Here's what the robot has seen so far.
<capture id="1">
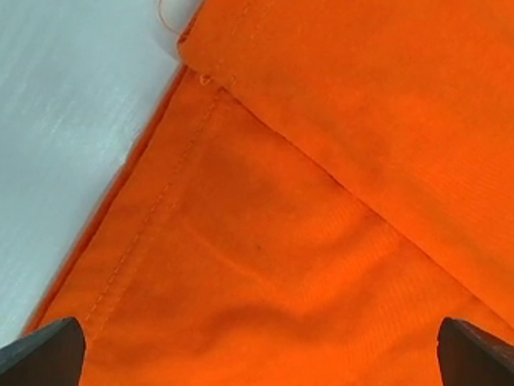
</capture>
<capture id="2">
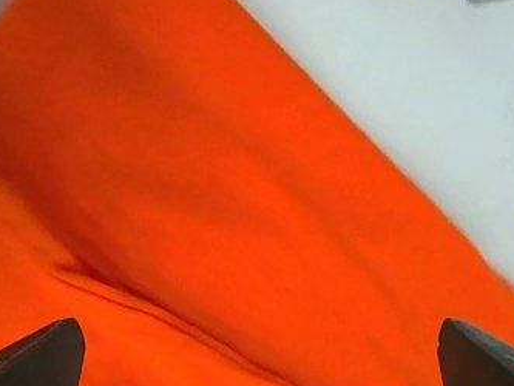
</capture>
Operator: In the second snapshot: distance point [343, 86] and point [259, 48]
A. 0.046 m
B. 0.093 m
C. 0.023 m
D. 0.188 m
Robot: A. 0.046 m
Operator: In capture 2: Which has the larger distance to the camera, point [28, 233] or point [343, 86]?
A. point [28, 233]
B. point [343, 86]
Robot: B. point [343, 86]
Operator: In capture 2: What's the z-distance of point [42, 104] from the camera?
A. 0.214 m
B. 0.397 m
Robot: A. 0.214 m
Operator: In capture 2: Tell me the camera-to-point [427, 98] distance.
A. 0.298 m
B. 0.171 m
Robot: A. 0.298 m
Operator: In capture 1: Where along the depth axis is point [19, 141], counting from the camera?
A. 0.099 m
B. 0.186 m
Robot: B. 0.186 m
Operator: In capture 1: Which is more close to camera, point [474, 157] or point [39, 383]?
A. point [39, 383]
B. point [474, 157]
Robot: A. point [39, 383]
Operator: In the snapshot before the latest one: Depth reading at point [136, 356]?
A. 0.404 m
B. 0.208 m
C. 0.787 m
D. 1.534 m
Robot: B. 0.208 m
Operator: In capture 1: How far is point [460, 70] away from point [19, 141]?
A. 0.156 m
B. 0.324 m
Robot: A. 0.156 m
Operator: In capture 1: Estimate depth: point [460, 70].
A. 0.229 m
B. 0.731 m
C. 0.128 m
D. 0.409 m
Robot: A. 0.229 m
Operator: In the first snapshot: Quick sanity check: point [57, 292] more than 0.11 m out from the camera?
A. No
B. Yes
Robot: B. Yes
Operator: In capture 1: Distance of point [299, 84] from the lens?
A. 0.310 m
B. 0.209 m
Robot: B. 0.209 m
